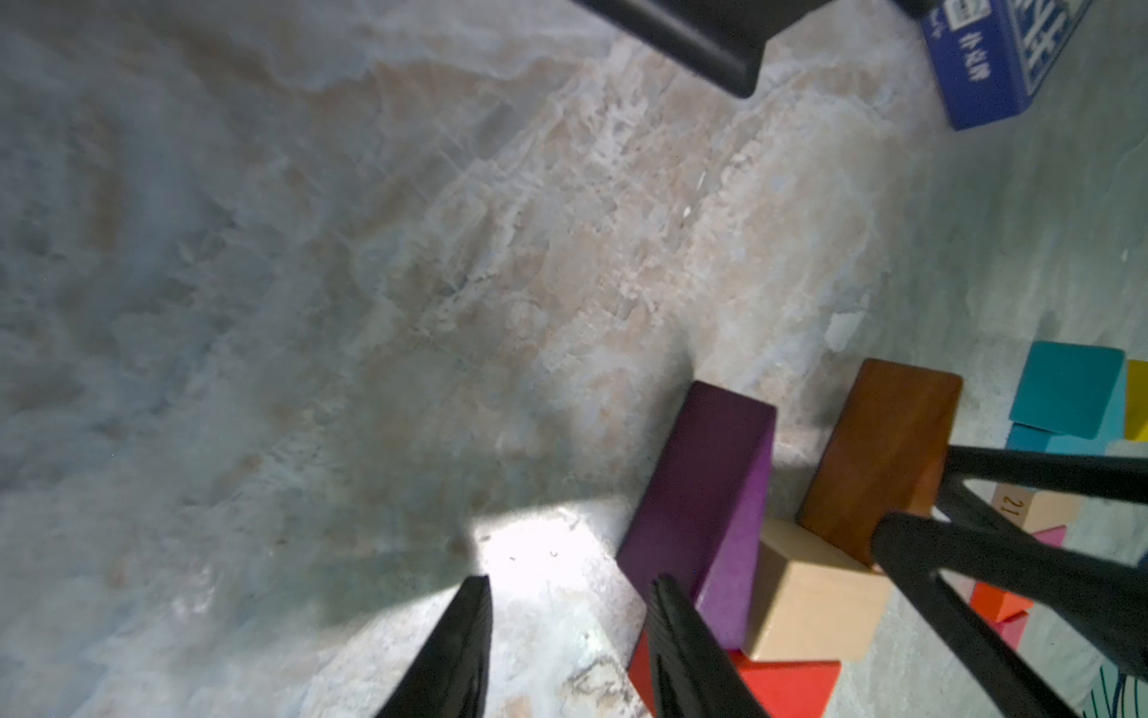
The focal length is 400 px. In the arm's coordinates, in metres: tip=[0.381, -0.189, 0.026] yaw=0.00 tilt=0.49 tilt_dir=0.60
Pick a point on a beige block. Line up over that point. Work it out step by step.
Beige block: pixel (819, 596)
Spot straight below the gripper: (543, 552)
Error right in the image: about 0.074 m
Error up in the image: about -0.016 m
Image right, in the arm's axes = (cos(yaw), sin(yaw)) = (cos(0.00), sin(0.00)) = (1.000, 0.000)
Image up, in the arm's axes = (-sin(yaw), cos(yaw)) = (0.000, 1.000)
Move = error right * image right + error up * image up = 0.074 * (1.000, 0.000) + (-0.016) * (0.000, 1.000) = (0.074, -0.016) m
Target = tip + move = (0.381, -0.189) + (0.074, -0.016) = (0.455, -0.205) m
Distance to move = sqrt(0.074^2 + (-0.016)^2) = 0.076 m
Already lined up (within 0.02 m)? 0.076 >= 0.02, so no
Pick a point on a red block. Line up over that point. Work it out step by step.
Red block: pixel (791, 689)
Spot straight below the gripper: (543, 552)
Error right in the image: about 0.068 m
Error up in the image: about -0.045 m
Image right, in the arm's axes = (cos(yaw), sin(yaw)) = (cos(0.00), sin(0.00)) = (1.000, 0.000)
Image up, in the arm's axes = (-sin(yaw), cos(yaw)) = (0.000, 1.000)
Move = error right * image right + error up * image up = 0.068 * (1.000, 0.000) + (-0.045) * (0.000, 1.000) = (0.068, -0.045) m
Target = tip + move = (0.381, -0.189) + (0.068, -0.045) = (0.449, -0.234) m
Distance to move = sqrt(0.068^2 + (-0.045)^2) = 0.082 m
Already lined up (within 0.02 m)? 0.082 >= 0.02, so no
